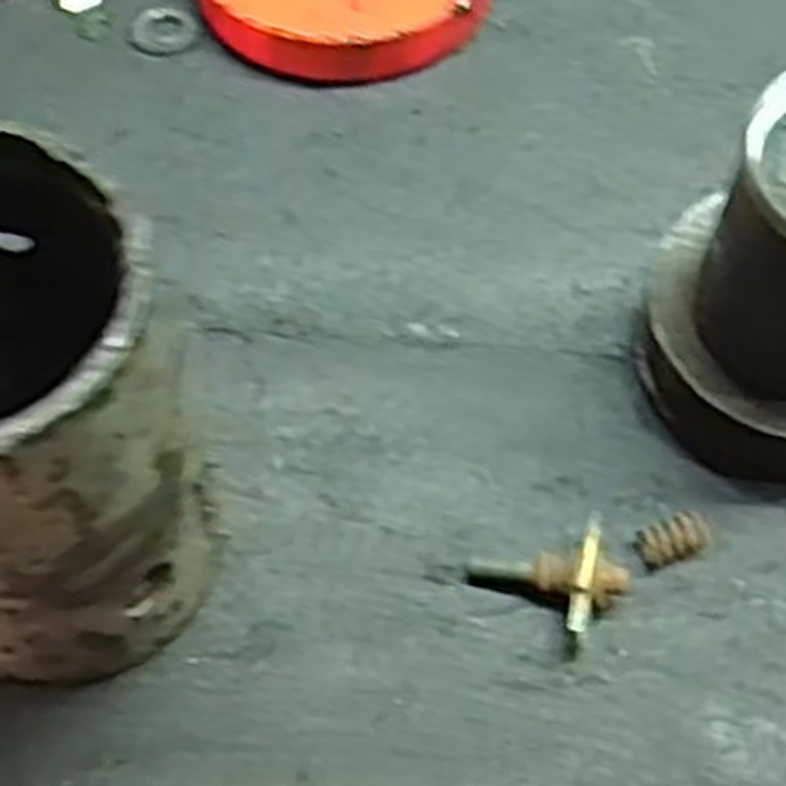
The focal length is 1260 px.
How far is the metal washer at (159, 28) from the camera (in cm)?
37.9
